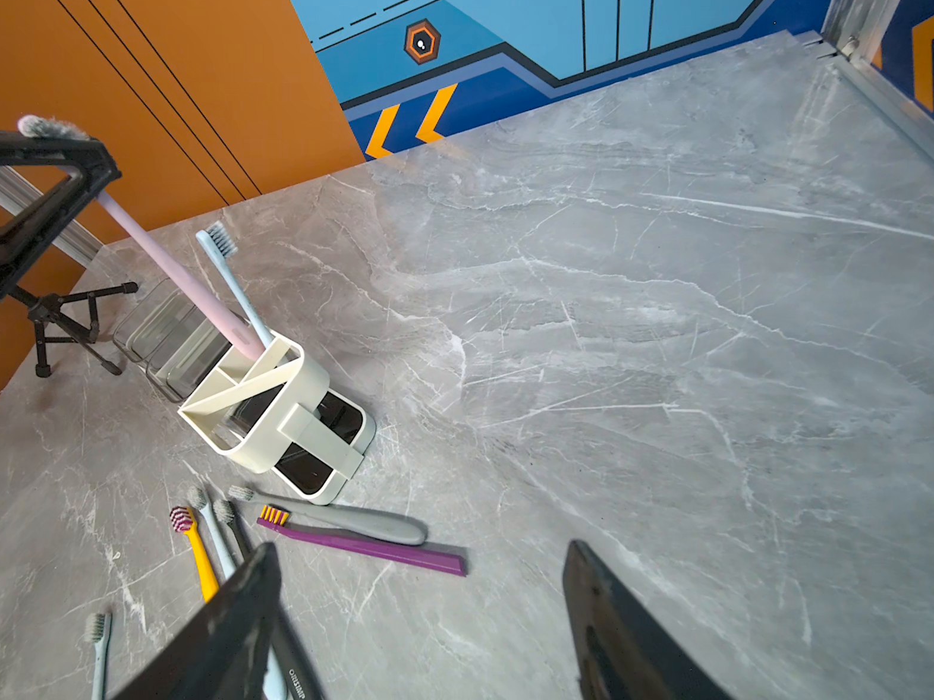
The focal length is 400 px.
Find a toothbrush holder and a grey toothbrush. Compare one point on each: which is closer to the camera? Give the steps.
Toothbrush holder: pixel (289, 423), depth ≈ 26.3 cm
Grey toothbrush: pixel (376, 525), depth ≈ 30.2 cm
Compare the depths: 26.3 < 30.2
Closer: toothbrush holder
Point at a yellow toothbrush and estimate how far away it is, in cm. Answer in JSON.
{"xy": [182, 517], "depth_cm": 35.2}
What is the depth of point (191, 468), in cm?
40.0
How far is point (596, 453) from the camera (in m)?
0.28
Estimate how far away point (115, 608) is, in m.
0.35
